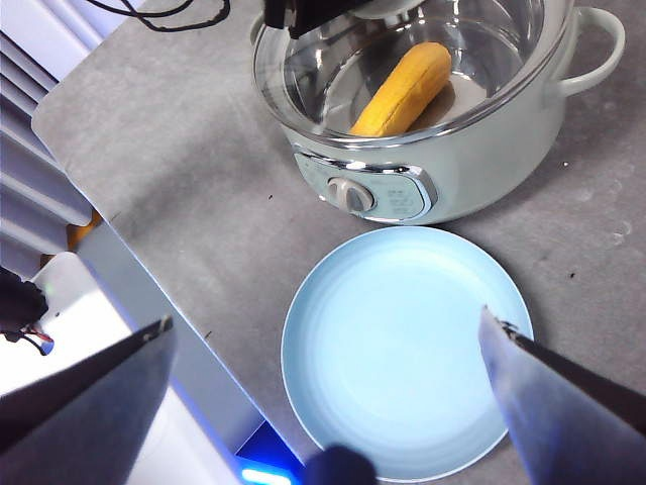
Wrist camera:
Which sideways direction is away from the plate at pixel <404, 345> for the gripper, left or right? left
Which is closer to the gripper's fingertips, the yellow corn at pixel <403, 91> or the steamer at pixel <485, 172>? steamer
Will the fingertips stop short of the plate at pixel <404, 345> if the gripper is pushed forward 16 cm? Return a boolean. true
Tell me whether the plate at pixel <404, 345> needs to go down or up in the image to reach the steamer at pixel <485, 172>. up
